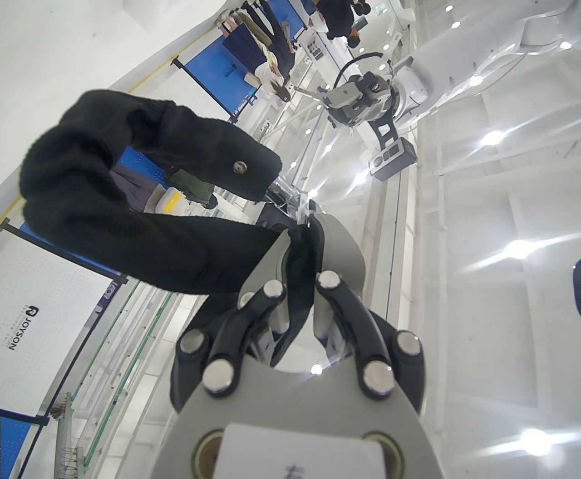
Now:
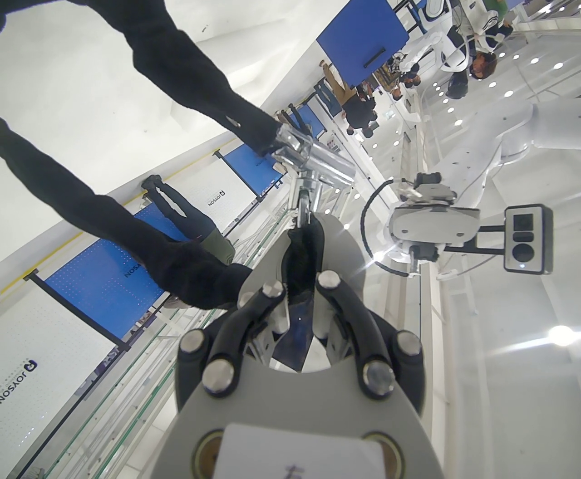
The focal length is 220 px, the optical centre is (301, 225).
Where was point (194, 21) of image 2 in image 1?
out of view
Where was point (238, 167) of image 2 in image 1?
[203, 78]
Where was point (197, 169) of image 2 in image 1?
[157, 83]
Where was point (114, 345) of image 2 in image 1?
[111, 280]
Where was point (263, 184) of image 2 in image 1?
[236, 100]
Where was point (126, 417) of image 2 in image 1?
[138, 337]
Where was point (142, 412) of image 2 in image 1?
[151, 330]
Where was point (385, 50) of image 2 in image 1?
out of view
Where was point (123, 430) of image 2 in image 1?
[137, 347]
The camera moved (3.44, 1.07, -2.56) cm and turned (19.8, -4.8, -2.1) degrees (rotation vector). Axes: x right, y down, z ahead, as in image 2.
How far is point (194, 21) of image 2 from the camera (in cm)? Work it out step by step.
In image 1: out of view, so can't triangulate
Depth ≈ 26.2 cm
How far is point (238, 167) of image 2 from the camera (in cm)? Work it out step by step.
In image 1: (203, 78)
Lens distortion: too large to triangulate
Depth ≈ 392.4 cm
